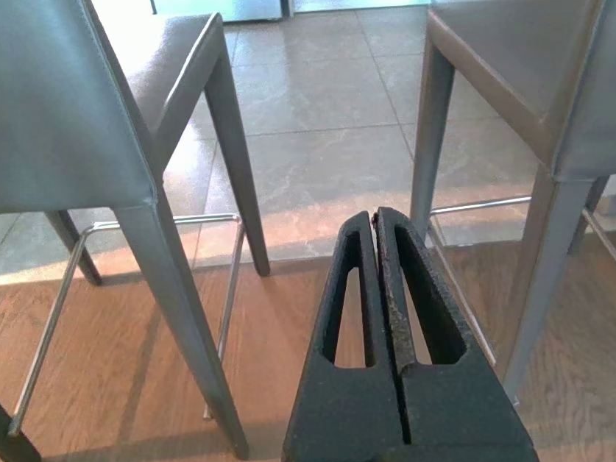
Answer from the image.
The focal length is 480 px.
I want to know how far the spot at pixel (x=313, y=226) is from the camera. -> approximately 1.24 m
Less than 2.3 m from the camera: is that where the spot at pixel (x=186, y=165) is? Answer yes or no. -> yes
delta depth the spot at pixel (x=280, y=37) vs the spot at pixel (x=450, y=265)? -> approximately 1.15 m
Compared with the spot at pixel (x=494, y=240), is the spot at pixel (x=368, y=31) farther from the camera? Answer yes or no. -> yes
